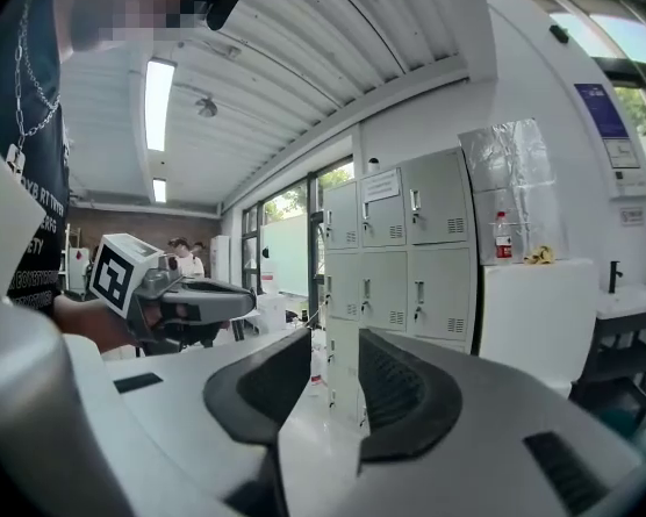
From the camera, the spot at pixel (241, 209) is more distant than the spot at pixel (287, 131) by 2.3 m.
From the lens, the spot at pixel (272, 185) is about 2.9 m away.
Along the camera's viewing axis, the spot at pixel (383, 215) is 0.9 m out.
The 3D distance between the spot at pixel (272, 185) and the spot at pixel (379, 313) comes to 2.8 m.
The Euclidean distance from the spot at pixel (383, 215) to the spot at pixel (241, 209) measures 4.3 m.
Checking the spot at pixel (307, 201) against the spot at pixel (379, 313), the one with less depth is the spot at pixel (379, 313).
